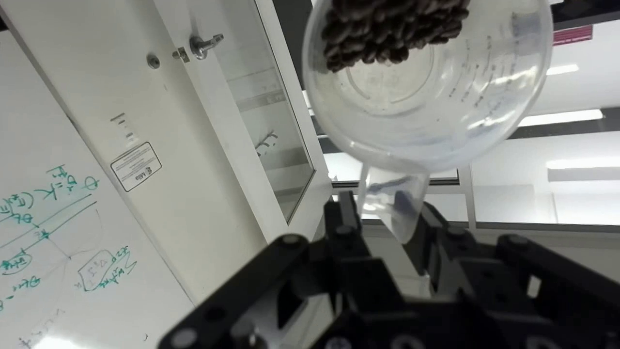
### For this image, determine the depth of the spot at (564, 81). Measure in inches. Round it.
82

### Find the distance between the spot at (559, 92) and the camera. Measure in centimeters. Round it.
213

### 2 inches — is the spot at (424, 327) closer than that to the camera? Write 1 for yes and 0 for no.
0

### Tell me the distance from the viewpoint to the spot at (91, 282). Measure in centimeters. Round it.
88

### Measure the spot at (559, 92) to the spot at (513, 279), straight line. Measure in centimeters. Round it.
254

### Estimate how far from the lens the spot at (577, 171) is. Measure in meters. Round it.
2.17

